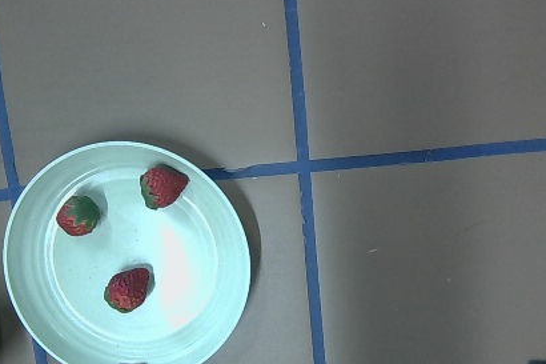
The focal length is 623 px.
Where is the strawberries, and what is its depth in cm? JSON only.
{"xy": [80, 215], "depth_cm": 47.8}
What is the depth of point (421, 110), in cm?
48.7
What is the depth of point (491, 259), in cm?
50.5
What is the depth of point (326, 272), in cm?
51.2
